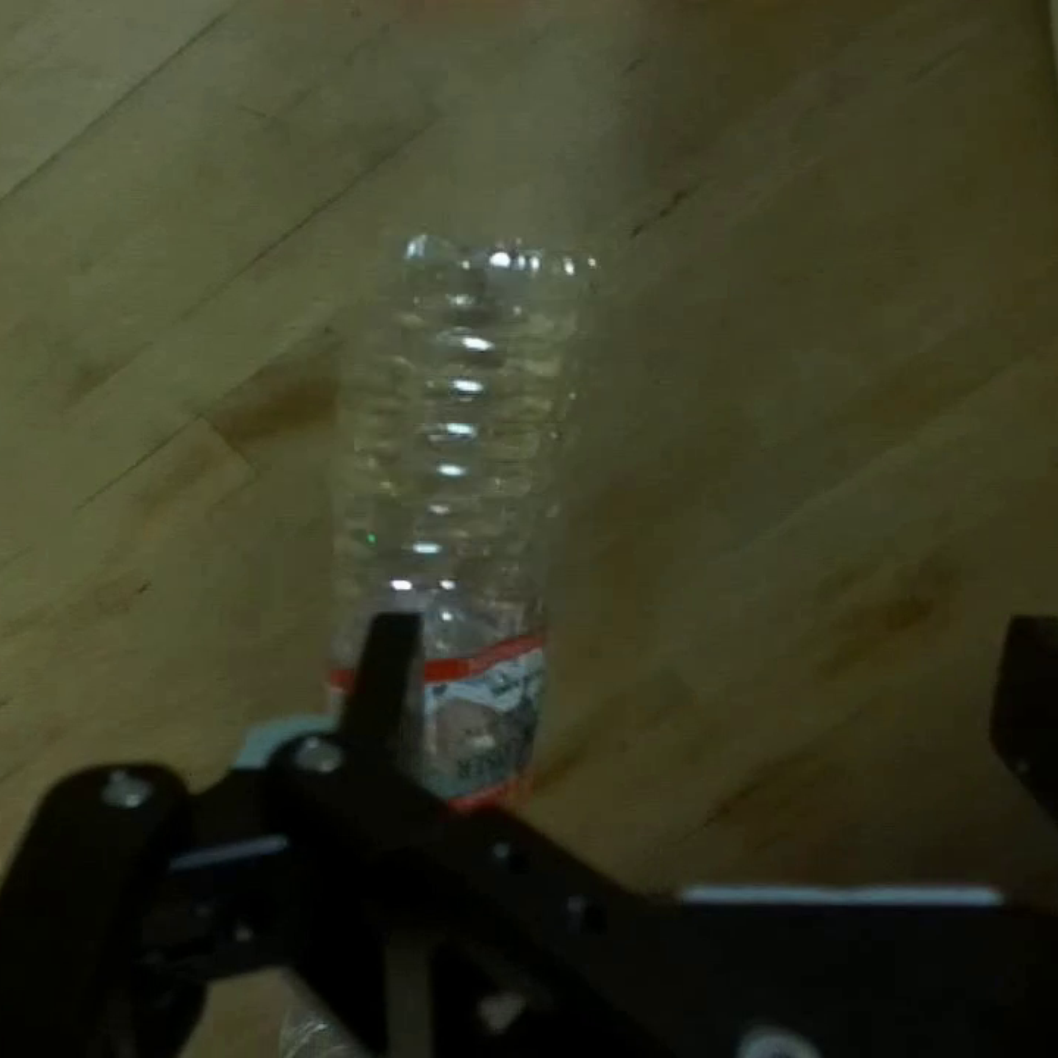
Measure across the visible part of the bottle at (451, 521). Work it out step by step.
Real size: about 6.6 cm
Edges: (335, 507), (551, 533)
Size in pixels = sqrt((551 - 335)^2 + (533 - 507)^2) = 218 px
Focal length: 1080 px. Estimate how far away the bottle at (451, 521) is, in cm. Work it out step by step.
Depth = focal length * real size / size in pixels = 1080 * 6.6 / 218 = 32.7 cm
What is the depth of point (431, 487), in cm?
31.4
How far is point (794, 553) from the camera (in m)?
0.35
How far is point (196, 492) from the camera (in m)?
0.30
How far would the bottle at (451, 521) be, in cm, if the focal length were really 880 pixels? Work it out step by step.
Depth = focal length * real size / size in pixels = 880 * 6.6 / 218 = 26.6 cm
